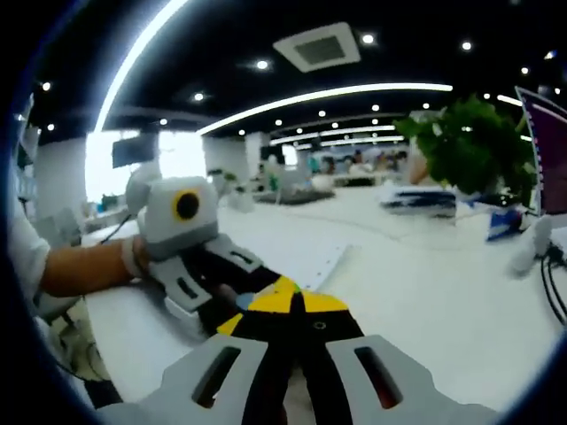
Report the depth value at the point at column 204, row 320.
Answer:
3.9 inches
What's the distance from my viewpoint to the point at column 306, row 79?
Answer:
125.8 inches
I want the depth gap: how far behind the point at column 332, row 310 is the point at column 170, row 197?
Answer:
1.6 inches
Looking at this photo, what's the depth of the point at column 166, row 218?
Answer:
4.9 inches
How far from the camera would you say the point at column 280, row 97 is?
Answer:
156.0 inches
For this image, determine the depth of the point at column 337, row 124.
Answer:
212.8 inches
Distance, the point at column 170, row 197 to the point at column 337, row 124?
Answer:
238.4 inches
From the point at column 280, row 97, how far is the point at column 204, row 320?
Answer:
185.2 inches
